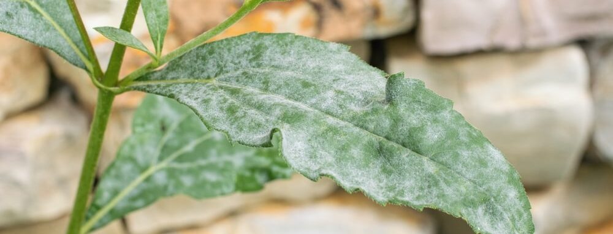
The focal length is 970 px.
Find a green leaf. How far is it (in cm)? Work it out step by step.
Location: (124, 38)
Opposite edges: (94, 27), (157, 57)
Span in pixels = √((157 − 94)² + (57 − 27)²) = 70 px
Physical span ≈ 1.9 cm
Depth = focal length × physical span ÷ span in pixels = 970 × 1.9 ÷ 70 = 26.3 cm
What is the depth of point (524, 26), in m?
0.692
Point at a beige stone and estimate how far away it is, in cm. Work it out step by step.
Location: (514, 101)
Opposite edges: (388, 42), (587, 136)
Span in pixels = √((587 − 388)² + (136 − 42)²) = 220 px
Physical span ≈ 16.6 cm
Depth = focal length × physical span ÷ span in pixels = 970 × 16.6 ÷ 220 = 73.2 cm
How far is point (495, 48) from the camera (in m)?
0.709
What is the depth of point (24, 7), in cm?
29.4
